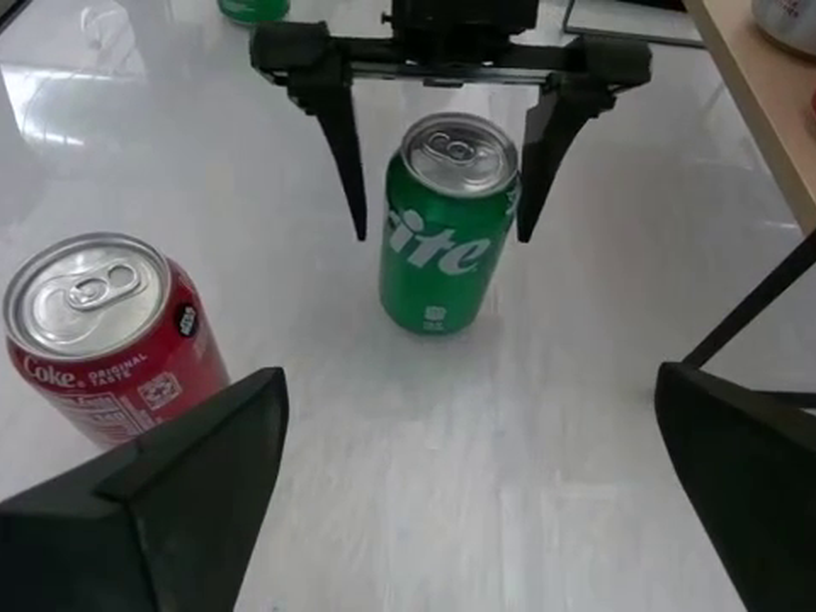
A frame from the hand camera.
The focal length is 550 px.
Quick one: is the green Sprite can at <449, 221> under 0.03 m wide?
No.
